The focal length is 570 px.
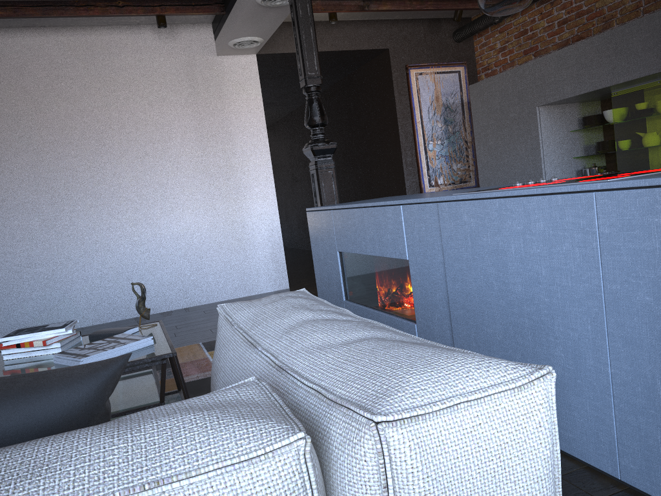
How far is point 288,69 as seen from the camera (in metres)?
6.66

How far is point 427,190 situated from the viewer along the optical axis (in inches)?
255

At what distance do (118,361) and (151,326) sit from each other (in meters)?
1.86

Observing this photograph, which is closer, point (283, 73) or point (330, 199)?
point (330, 199)

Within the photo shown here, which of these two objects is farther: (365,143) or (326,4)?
(365,143)

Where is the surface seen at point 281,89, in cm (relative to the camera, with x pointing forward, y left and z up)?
(778, 66, 221)

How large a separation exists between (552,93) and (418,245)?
2952 millimetres

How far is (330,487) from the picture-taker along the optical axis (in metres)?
0.70

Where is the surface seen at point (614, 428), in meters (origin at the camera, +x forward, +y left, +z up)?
(1.58, -0.78, -0.49)

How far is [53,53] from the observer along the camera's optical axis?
516cm

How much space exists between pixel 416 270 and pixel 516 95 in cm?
324

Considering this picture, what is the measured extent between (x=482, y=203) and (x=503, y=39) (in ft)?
16.1

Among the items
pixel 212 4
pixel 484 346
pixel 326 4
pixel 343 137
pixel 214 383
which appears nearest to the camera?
pixel 214 383

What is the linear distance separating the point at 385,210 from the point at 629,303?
4.50 feet

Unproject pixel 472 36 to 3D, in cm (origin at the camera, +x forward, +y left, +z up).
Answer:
(667, -165, 250)

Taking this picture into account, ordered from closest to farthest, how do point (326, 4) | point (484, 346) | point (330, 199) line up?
point (484, 346)
point (330, 199)
point (326, 4)

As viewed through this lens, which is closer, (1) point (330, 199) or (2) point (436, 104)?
(1) point (330, 199)

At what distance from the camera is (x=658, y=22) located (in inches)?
147

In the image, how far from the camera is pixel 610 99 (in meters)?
5.03

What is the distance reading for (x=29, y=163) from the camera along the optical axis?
5128 mm

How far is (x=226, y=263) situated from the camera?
19.0 feet

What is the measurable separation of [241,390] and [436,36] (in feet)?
21.1

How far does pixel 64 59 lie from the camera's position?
519 cm
